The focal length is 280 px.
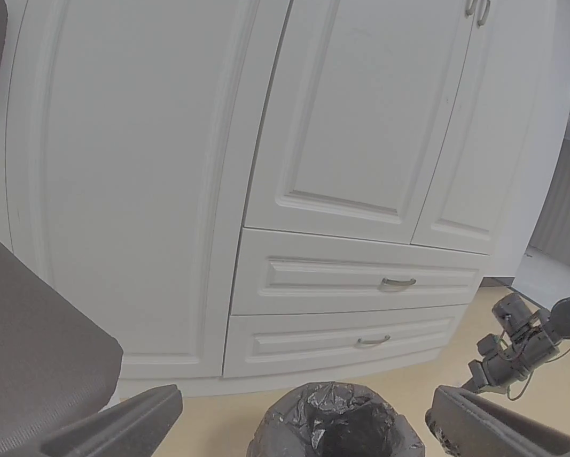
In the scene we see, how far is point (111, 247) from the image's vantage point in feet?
1.369

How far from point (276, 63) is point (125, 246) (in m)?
0.377

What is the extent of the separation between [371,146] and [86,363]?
1.702 ft

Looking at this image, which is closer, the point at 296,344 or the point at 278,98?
the point at 278,98

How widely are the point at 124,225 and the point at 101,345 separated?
28.1cm

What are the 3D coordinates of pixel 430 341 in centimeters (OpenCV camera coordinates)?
(48.6, 37.3, 80.6)

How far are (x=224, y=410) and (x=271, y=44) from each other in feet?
2.439

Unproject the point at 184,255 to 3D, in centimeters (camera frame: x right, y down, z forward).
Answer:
(-17.4, 4.4, 46.2)

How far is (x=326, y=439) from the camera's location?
0.422m

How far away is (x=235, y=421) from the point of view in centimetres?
54.9

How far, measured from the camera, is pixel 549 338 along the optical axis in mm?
262

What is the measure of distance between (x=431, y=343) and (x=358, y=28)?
0.916 m

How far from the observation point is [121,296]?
448 millimetres

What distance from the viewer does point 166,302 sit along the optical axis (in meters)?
0.480

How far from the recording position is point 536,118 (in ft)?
2.034

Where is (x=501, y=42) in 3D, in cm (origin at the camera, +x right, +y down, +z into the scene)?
(52.4, -48.1, 49.7)

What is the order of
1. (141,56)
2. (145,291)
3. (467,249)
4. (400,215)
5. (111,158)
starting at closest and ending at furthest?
(141,56) < (111,158) < (145,291) < (400,215) < (467,249)

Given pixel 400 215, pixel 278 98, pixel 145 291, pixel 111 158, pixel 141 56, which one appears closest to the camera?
pixel 141 56

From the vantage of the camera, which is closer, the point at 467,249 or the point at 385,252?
the point at 385,252

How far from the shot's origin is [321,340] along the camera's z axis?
635mm

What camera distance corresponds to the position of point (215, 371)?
1.865ft

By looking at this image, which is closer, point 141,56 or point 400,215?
point 141,56

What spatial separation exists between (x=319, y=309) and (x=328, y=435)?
26.5cm
